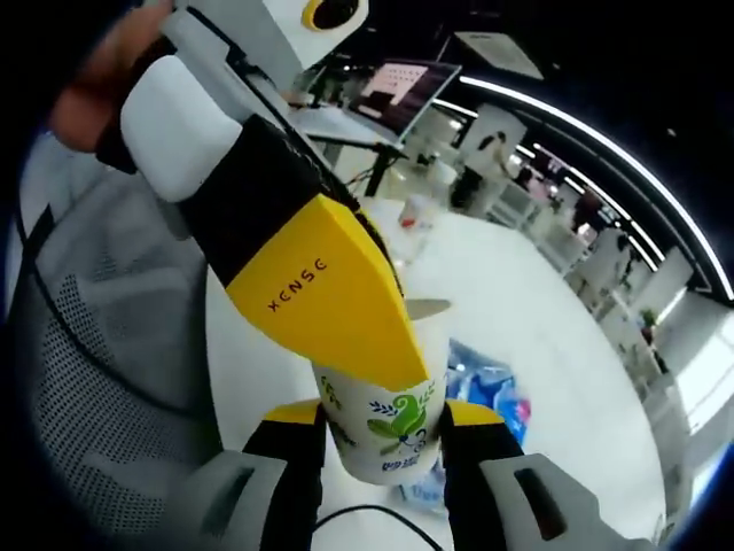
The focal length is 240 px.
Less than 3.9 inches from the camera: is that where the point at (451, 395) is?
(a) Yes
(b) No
b

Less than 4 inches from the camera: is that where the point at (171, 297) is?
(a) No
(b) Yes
a

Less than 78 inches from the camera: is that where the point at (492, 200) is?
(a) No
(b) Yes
a

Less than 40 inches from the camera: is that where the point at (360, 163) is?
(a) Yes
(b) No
b

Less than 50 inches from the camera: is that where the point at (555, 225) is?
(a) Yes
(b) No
b

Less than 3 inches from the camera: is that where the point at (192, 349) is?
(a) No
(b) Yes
a

